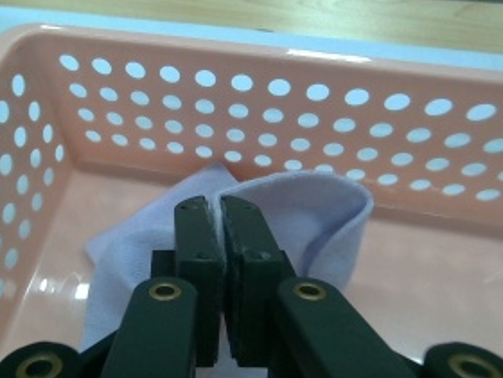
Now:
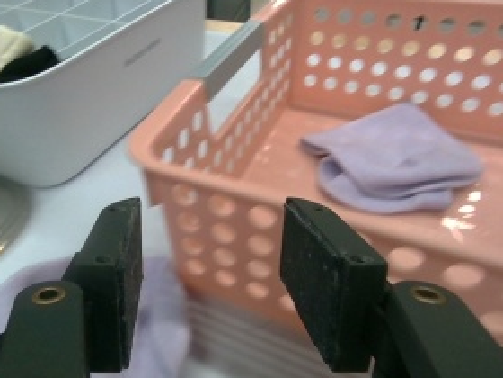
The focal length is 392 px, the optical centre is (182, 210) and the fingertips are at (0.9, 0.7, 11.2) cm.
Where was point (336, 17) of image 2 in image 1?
[93, 67]
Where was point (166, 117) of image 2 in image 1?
out of view
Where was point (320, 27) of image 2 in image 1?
[76, 79]
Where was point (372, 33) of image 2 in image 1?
[149, 88]
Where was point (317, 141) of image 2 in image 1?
[93, 249]
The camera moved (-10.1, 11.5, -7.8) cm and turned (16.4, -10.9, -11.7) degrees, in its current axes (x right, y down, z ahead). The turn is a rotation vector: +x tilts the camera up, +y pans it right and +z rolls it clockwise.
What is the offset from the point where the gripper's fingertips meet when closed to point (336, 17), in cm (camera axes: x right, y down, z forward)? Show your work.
In image 1: (93, 67)
Lens distortion: small
With the camera's turn undone = (93, 67) rotated by (-16.4, 10.9, 11.7) degrees = (189, 180)
Parallax in y = 180 - 17 = 163 px
Pixels from centre = 180 - 210 = -30 px
Depth = (focal length * move down - pixels from centre * move ahead) / parallax = (392 * 11.5 - (-30) * (-7.8)) / 163 = (4508 - 234) / 163 = 4274 / 163 = 26.2 cm
Right of the camera ≈ 10.5 cm
Down from the camera ≈ -13.1 cm
From the fingertips = (right, down, depth) - fingertips = (10.5, -13.1, 26.2) - (0.9, 0.7, 11.2) = (9.6, -13.8, 15.0) cm
If I closed now, would that point be between the fingertips? no
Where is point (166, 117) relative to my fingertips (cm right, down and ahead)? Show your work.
In image 1: out of view, so can't triangulate
Estimated depth ≈ 16.2 cm
Right of the camera = (x - centre x) * depth / focal length = (166 - 182) * 16.2 / 392 = -0.7 cm
Down from the camera = (y - centre y) * depth / focal length = (117 - 210) * 16.2 / 392 = -3.8 cm
From the fingertips = (right, down, depth) - fingertips = (-0.7, -3.8, 16.2) - (0.9, 0.7, 11.2) = (-1.6, -4.5, 5.0) cm
If I closed now, would that point be between the fingertips? no
